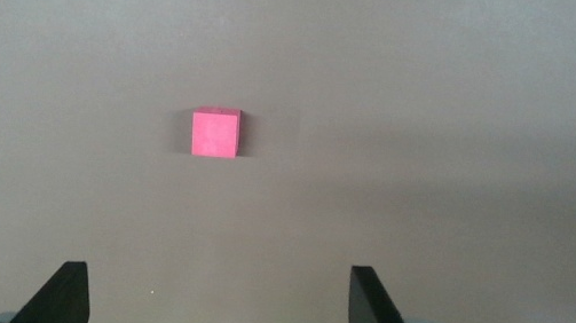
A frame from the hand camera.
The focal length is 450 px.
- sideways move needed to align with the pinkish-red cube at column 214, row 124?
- 3.5 centimeters to the left, more or less.
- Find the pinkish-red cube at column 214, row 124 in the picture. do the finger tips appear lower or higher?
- In the picture, the finger tips appear lower than the pinkish-red cube at column 214, row 124.
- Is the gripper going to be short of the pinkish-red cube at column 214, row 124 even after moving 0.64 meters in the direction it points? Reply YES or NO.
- NO.
